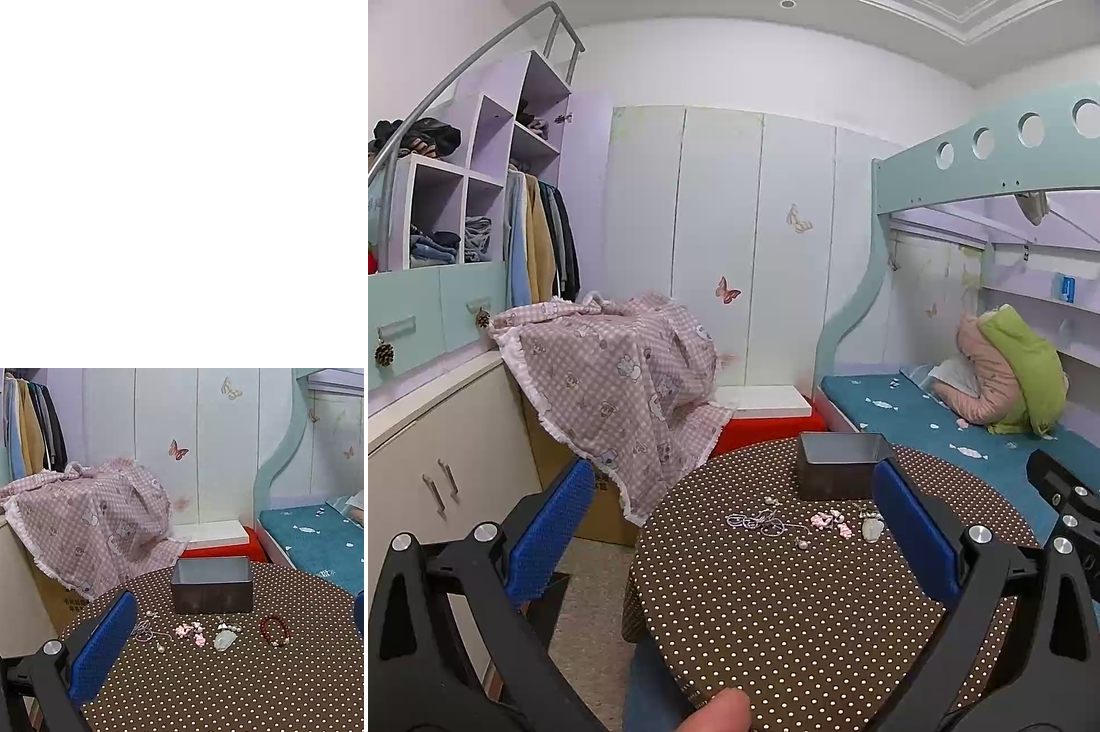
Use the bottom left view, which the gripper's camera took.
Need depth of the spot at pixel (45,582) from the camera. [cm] Close to 118.1cm.
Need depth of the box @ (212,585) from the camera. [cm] Close to 45.4cm.
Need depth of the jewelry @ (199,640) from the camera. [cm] Close to 42.0cm.
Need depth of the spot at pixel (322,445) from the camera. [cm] Close to 156.8cm.
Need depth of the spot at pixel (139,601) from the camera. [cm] Close to 54.4cm.
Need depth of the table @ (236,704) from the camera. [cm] Close to 30.3cm.
